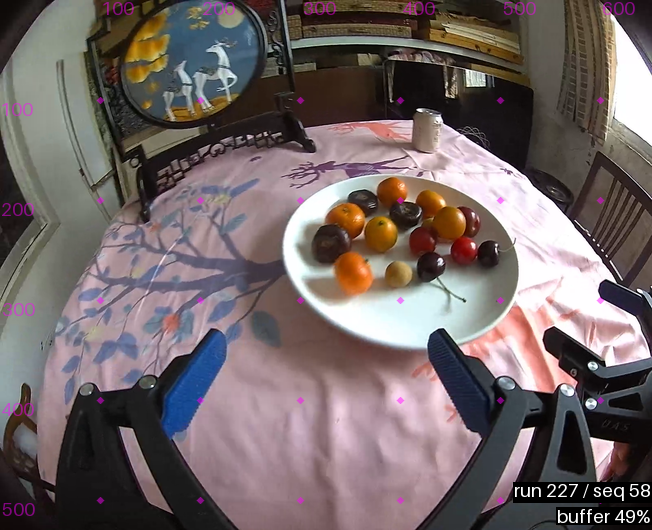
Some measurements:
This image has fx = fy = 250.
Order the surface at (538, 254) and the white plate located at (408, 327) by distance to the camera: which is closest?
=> the white plate located at (408, 327)
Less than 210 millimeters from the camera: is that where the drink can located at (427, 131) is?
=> no
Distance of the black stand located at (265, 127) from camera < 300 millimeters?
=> no
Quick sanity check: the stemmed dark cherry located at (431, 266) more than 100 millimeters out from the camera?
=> yes
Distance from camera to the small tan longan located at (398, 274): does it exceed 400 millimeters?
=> no
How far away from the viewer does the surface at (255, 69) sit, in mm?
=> 395 millimeters
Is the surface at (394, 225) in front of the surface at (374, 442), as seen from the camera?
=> no
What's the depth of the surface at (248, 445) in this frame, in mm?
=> 145 millimeters
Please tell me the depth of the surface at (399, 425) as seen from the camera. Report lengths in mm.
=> 151 millimeters
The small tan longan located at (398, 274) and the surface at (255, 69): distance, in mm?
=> 489 millimeters
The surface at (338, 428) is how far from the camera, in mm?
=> 154 millimeters
